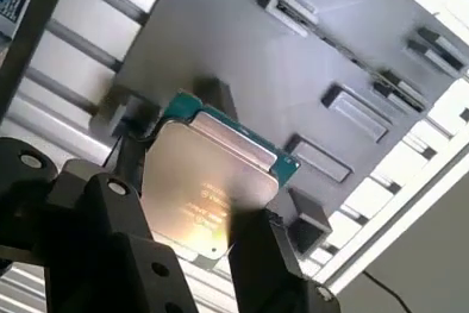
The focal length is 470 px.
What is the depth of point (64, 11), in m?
0.329
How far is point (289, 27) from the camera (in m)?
0.332
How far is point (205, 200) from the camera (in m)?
0.139
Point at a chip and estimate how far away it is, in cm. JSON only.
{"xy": [213, 175], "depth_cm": 13.5}
